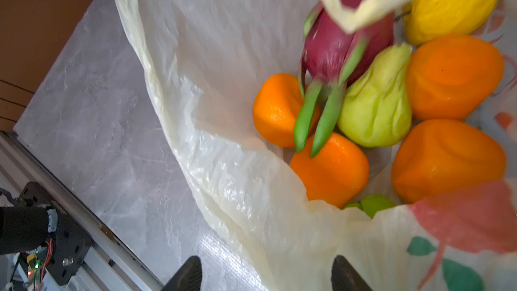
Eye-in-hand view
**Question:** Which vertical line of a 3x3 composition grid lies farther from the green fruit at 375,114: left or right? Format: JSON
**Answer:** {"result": "left"}

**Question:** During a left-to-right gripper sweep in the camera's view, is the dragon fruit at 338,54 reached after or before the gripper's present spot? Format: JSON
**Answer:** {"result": "after"}

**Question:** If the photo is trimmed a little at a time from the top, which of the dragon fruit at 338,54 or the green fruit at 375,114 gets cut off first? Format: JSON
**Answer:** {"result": "the dragon fruit"}

